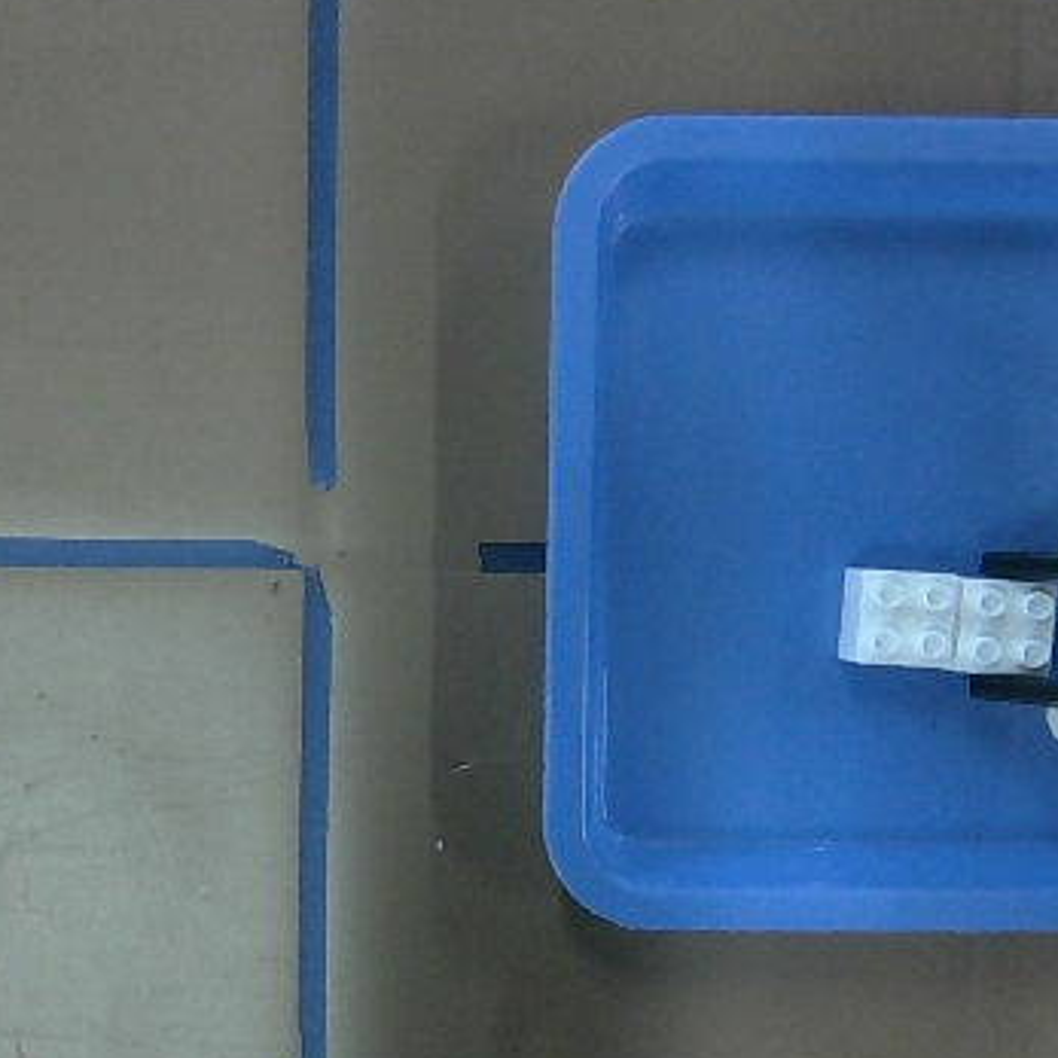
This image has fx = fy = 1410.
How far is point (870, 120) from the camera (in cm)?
45.2
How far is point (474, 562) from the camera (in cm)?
49.6
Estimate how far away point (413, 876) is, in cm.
50.6
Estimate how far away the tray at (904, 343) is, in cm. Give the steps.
Physical size ~ 26.4 cm
Edges: (936, 120), (936, 928)
Size in the image = 928 - 120 = 808 px
Depth = focal length * physical size / size in the image = 1410 * 26.4 / 808 = 46.1 cm
